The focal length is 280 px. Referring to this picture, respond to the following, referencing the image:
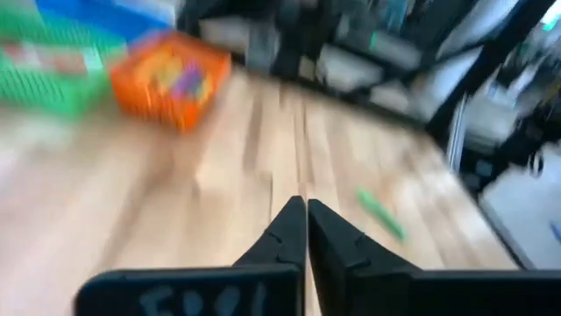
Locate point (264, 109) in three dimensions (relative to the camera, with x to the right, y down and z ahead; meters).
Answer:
(-0.031, -0.086, 0.475)

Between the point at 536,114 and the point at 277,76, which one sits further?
the point at 536,114

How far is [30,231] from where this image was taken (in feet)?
0.690

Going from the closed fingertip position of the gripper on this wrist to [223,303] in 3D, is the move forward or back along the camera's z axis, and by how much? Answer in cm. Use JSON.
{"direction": "back", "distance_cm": 7.3}

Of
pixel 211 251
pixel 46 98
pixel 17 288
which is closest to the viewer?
pixel 17 288

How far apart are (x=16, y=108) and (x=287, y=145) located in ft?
1.019

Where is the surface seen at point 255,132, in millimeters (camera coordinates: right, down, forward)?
(-40, -41, 415)

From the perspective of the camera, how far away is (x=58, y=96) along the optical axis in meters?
0.281

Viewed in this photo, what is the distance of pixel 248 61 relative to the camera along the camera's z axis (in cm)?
55.4

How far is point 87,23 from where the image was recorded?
0.448 meters

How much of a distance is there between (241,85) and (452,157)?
0.439 metres

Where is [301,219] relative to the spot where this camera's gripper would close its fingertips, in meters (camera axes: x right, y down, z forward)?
(-0.005, -0.002, -0.025)

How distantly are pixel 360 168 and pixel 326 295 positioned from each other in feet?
1.256

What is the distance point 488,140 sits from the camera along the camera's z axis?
0.708 metres

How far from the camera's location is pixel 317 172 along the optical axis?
0.395 metres

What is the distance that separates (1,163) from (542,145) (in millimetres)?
918

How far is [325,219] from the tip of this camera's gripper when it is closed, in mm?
26

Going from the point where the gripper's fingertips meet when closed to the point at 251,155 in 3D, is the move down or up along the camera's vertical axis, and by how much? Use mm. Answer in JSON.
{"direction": "up", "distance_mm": 25}

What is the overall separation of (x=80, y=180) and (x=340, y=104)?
0.479 metres

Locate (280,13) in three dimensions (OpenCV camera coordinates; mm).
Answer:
(-4, -262, 503)

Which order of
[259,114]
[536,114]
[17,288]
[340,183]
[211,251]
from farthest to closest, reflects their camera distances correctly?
[536,114]
[259,114]
[340,183]
[211,251]
[17,288]

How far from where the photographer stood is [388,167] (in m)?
0.477

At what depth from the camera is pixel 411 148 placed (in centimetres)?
56.6

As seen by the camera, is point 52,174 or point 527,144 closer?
point 52,174

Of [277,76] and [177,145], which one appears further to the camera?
[277,76]

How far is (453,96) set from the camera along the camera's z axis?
0.583 m

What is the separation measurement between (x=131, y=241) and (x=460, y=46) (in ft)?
2.006
